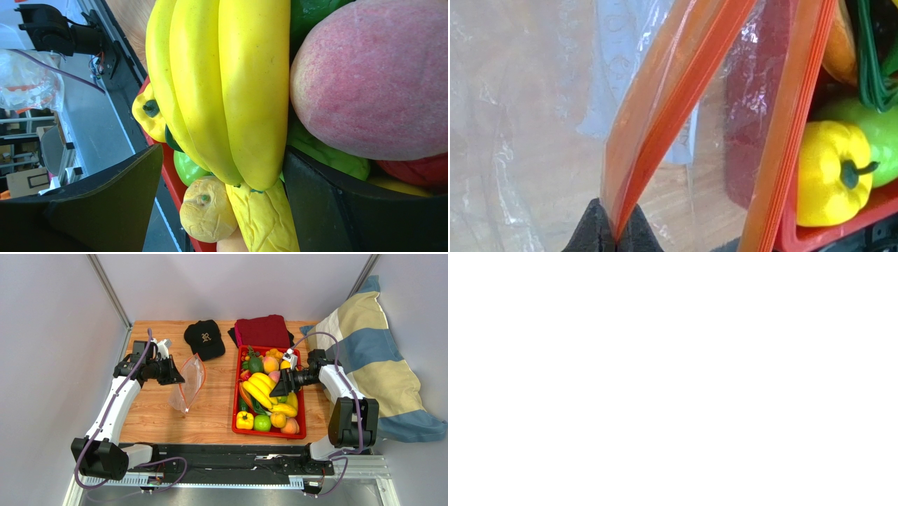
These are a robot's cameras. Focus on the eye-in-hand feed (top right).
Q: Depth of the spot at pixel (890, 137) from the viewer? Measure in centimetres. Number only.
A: 43.0
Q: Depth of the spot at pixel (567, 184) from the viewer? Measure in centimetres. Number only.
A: 36.2
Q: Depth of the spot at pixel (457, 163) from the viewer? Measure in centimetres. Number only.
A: 31.4
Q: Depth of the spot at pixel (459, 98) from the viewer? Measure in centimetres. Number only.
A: 30.7
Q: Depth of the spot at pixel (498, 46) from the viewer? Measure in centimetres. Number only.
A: 31.4
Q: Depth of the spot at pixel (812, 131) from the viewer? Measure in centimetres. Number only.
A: 38.5
